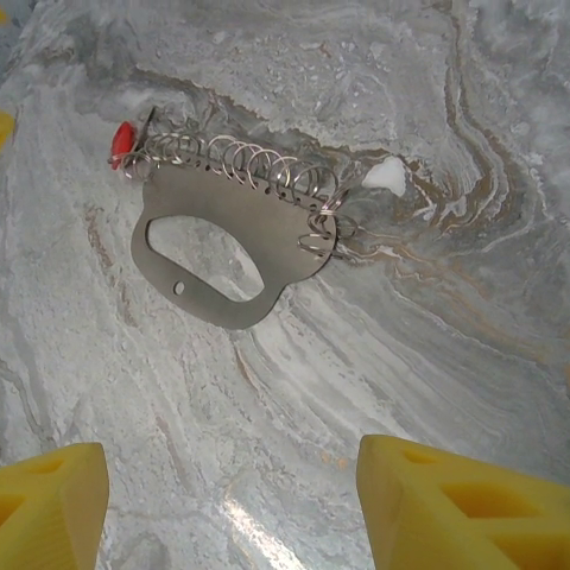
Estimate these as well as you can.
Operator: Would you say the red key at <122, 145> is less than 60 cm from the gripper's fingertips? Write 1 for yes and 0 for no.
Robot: 1
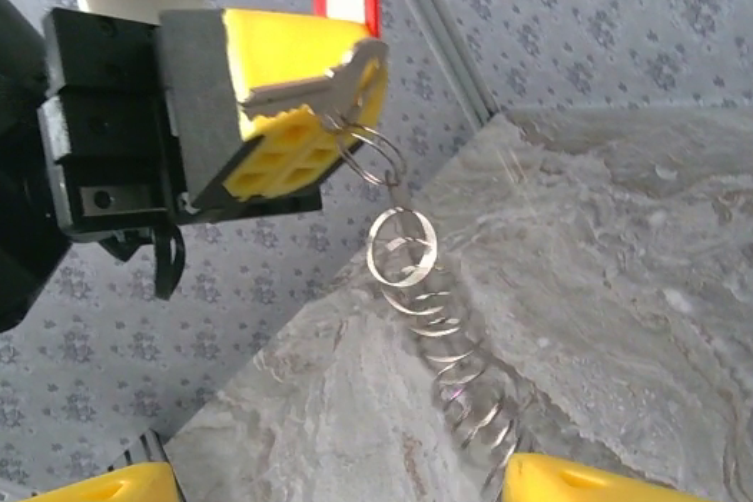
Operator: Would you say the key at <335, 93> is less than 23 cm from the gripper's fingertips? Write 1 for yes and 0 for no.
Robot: 1
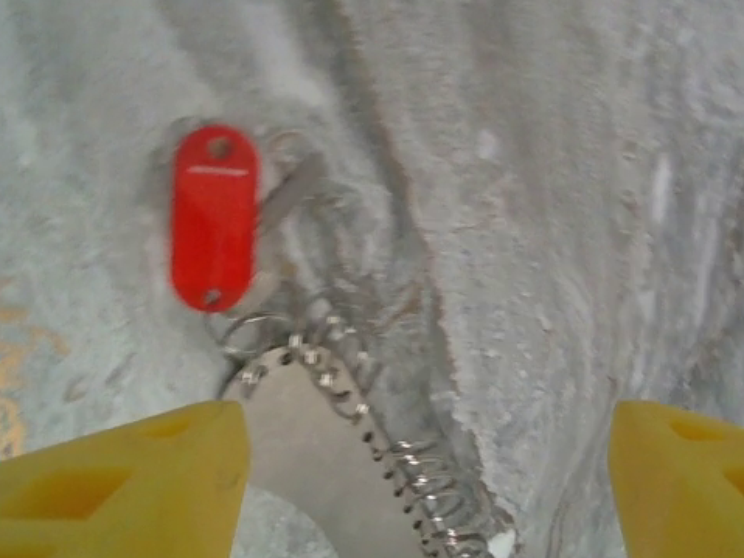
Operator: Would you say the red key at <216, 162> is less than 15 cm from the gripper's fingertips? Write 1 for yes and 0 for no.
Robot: 1
